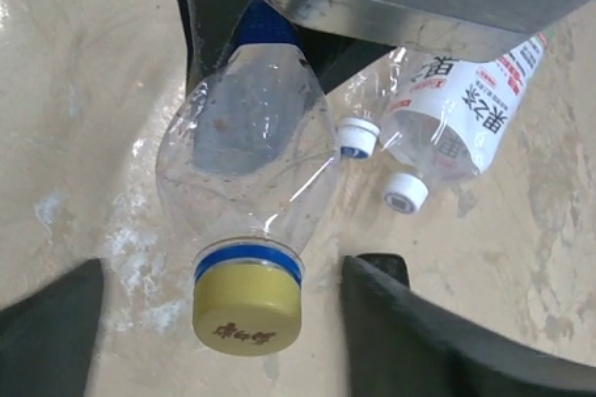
Prompt: Measure the sideways offset of the white printed label from the jaws. Use a full sentence.
Response: The lateral offset of the white printed label from the gripper fingertips is 18.9 centimeters to the right.

Prompt: Measure the sideways offset of the white cap at (406, 193) from the jaws. Use a full sentence.
Response: The lateral offset of the white cap at (406, 193) from the gripper fingertips is 13.3 centimeters to the right.

Prompt: Measure the sideways offset of the bottle at (246, 167) from the jaws. Use a full sentence.
Response: The lateral offset of the bottle at (246, 167) from the gripper fingertips is 0.8 centimeters to the right.

Prompt: Measure the sideways offset of the yellow cap at (246, 304) from the jaws. Use a full sentence.
Response: The lateral offset of the yellow cap at (246, 304) from the gripper fingertips is 0.7 centimeters to the right.

Prompt: If I'm looking through this camera, how far away is the bottle at (246, 167)? Use a full sentence.
Response: The distance between the lens and the bottle at (246, 167) is 15.6 centimeters.

